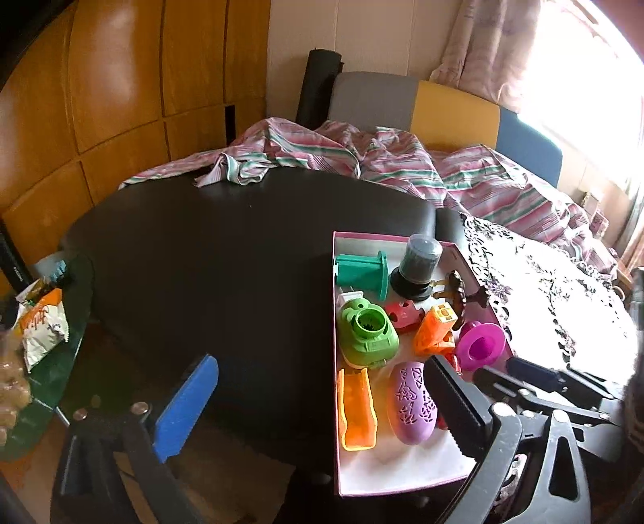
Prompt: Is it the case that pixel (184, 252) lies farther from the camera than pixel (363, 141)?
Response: no

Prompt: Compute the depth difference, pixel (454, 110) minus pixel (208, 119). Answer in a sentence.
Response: Depth difference is -6 in.

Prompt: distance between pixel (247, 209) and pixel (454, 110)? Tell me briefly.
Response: approx 37 in

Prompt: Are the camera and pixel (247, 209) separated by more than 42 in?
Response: no

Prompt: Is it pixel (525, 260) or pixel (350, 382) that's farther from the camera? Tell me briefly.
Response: pixel (525, 260)

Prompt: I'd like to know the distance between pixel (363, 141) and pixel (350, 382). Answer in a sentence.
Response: I'd say 33 in.

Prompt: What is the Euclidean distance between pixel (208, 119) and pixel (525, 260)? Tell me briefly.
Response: Looks like 51 in.

